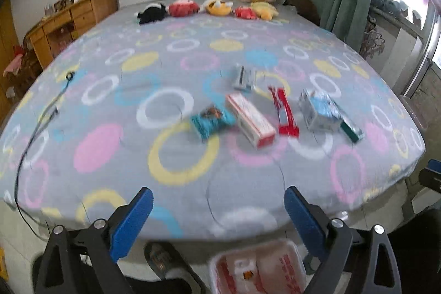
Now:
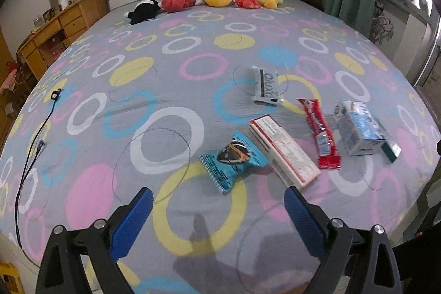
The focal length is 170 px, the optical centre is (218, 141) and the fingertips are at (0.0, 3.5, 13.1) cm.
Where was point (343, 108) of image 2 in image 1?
[305, 94]
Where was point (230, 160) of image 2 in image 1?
[208, 117]
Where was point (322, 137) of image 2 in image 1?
[283, 112]
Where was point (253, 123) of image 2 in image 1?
[228, 96]
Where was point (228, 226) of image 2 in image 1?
[203, 163]
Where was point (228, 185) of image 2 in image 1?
[206, 135]
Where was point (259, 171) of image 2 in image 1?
[230, 129]
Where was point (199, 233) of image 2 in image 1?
[181, 168]
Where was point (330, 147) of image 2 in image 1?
[288, 119]
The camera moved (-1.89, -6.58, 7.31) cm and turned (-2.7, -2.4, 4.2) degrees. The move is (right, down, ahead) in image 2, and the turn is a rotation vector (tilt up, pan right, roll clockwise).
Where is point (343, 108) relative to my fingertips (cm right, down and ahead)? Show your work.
In image 1: (305, 94)
Lens distortion: too large to triangulate
Depth ≈ 20.1 cm
Right of the camera ≈ 18.8 cm
Down from the camera ≈ -4.9 cm
Offset = (right, down, depth) − fingertips = (18.8, -4.9, 20.1) − (0.0, 3.5, 13.1) = (18.8, -8.4, 7.0) cm
Between the fingers? no
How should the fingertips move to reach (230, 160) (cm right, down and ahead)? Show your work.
In image 1: (208, 117)
Lens distortion: small
Corrected for the turn = (208, 117) rotated by (2.7, 2.4, -4.2) degrees = (213, 109)
Parallax in y = 109 − 160 = -51 px
Pixels from centre = 109 − 141 = -32 px
Depth = (focal length × move down − pixels from centre × move ahead) / parallax = (170 × (-6.58) − (-32) × 7.31) / (-51) = (-1118.6 − (-233.92)) / (-51) = -884.68 / (-51) = 17.3 cm
Right of the camera = (x − centre x) × depth / focal length = (230 − 218) × 17.3 / 170 = 1.2 cm
Down from the camera = (y − centre y) × depth / focal length = (160 − 141) × 17.3 / 170 = 1.9 cm
Offset = (right, down, depth) − fingertips = (1.2, 1.9, 17.3) − (0.0, 3.5, 13.1) = (1.2, -1.6, 4.2) cm
Between the fingers? no
